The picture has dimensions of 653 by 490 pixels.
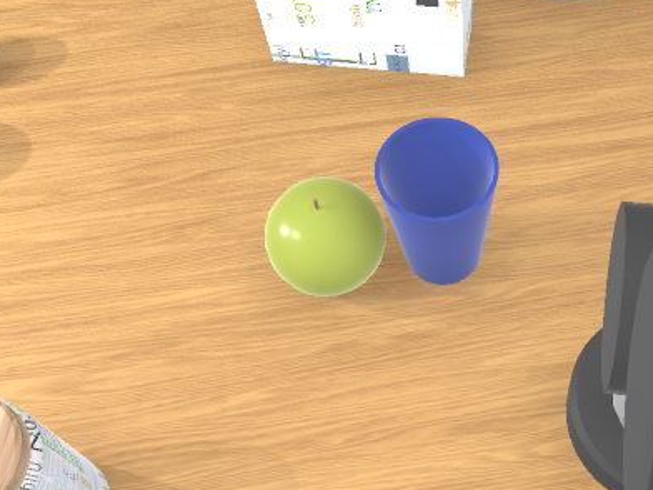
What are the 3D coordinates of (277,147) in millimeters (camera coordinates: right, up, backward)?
(-34, 70, -702)

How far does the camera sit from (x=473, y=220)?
1.807 feet

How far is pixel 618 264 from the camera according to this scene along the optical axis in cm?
42.2

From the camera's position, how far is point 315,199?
0.58 m

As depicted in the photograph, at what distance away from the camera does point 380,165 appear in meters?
0.56

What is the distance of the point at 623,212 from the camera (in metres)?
0.42

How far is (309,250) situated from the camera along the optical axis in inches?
23.00

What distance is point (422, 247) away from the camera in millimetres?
577

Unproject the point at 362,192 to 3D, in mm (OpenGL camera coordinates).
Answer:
(23, 33, -607)

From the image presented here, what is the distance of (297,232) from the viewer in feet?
1.93
